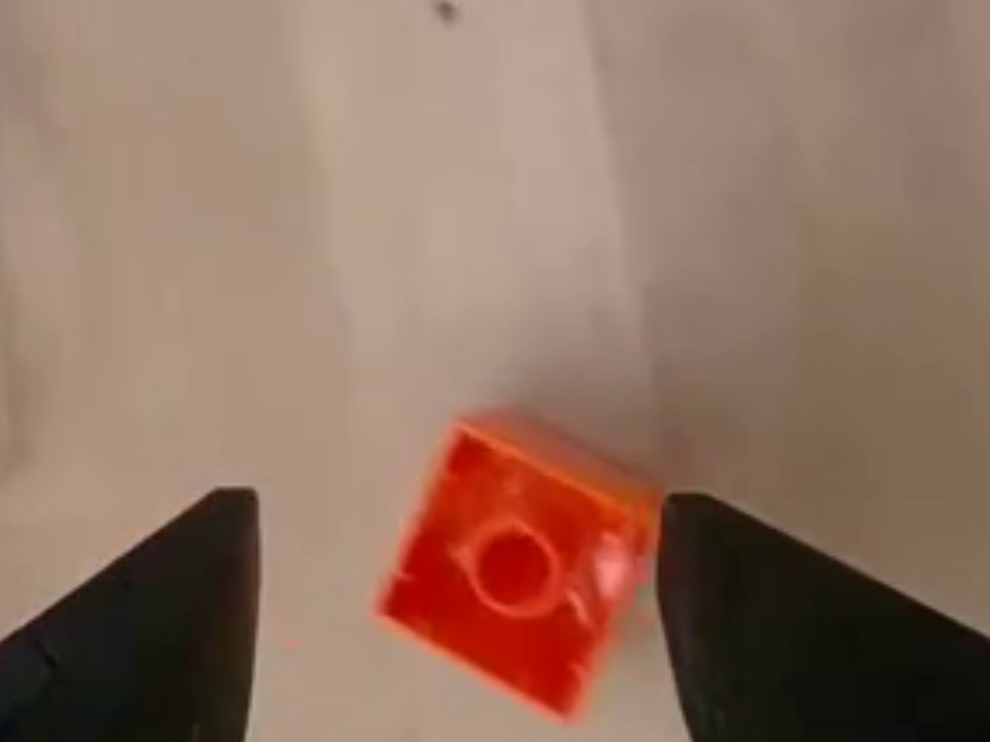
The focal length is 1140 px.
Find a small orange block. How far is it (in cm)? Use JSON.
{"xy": [515, 561], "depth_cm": 15.7}
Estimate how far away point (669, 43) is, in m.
0.17
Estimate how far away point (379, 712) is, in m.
0.19
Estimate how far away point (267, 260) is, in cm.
19.0
